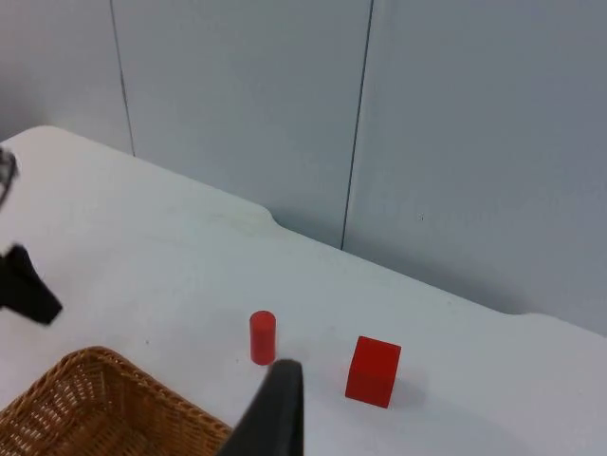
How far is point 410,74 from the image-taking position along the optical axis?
0.674 m

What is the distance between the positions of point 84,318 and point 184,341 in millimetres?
129

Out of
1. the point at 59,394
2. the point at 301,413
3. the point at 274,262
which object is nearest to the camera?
the point at 301,413

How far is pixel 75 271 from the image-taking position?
0.777m

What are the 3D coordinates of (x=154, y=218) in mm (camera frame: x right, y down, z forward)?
(-225, -39, 880)

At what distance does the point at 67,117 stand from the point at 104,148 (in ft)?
0.310

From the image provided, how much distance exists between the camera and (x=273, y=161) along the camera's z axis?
862 mm

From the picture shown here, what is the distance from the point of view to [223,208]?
91.2 cm

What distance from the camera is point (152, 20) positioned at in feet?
2.709

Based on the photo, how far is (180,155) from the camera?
960 millimetres

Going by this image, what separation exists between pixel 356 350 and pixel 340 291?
6.15 inches

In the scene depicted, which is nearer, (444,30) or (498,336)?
(444,30)

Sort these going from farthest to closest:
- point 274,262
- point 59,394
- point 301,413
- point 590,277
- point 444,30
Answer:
1. point 274,262
2. point 590,277
3. point 444,30
4. point 59,394
5. point 301,413

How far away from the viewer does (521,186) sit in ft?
2.249

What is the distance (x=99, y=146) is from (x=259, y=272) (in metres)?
0.447

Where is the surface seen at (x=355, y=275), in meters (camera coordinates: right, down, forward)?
(0.073, 0.044, 0.801)

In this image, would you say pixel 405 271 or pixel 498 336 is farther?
pixel 405 271

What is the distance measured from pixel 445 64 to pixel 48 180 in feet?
2.135

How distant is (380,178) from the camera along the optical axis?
30.76 inches

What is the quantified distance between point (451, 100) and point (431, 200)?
0.144 metres

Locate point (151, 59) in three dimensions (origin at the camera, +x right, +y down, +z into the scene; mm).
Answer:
(-226, -276, 869)

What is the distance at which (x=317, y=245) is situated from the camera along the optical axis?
33.53 inches

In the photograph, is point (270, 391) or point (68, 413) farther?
point (68, 413)
